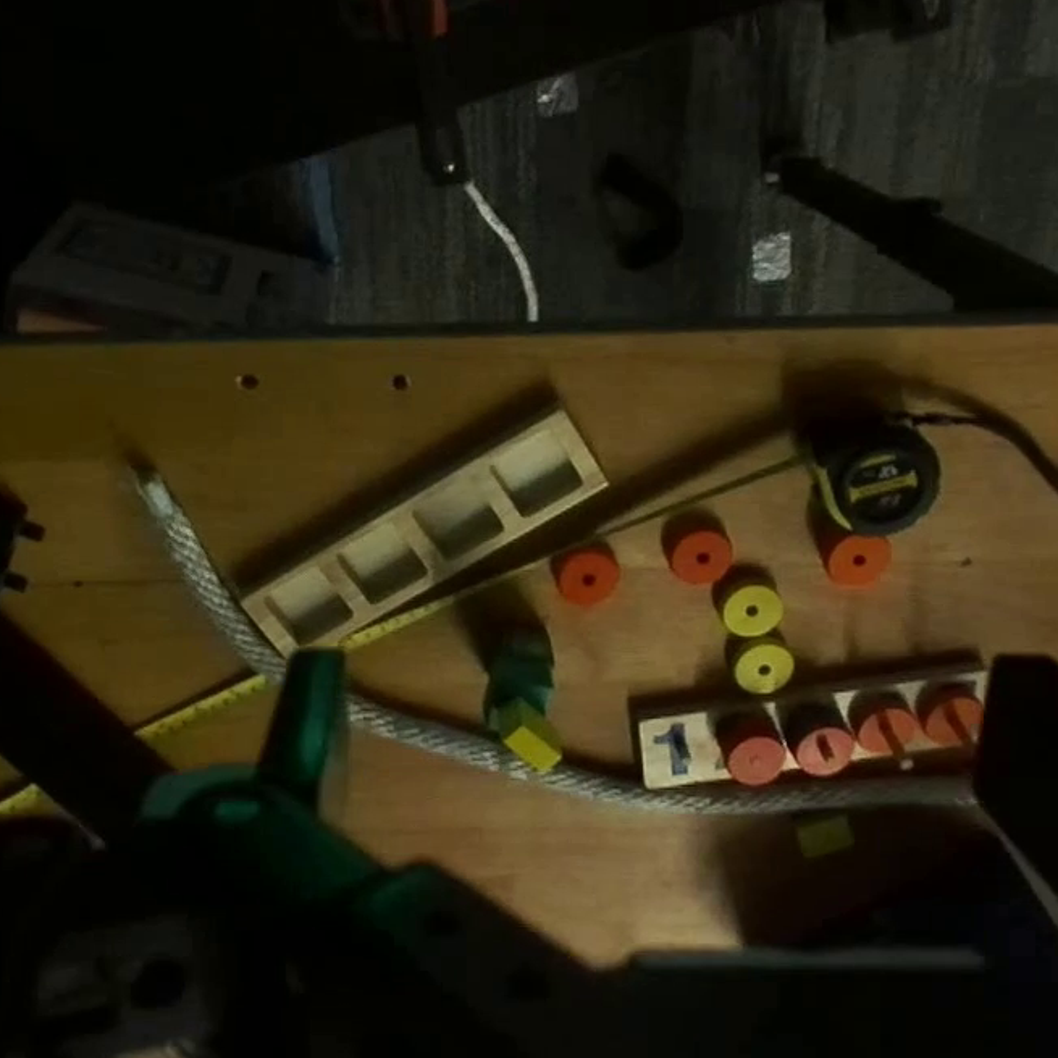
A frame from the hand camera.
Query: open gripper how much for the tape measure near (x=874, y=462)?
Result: about 6.3 cm
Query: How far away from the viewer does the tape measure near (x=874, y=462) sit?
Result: about 62.9 cm
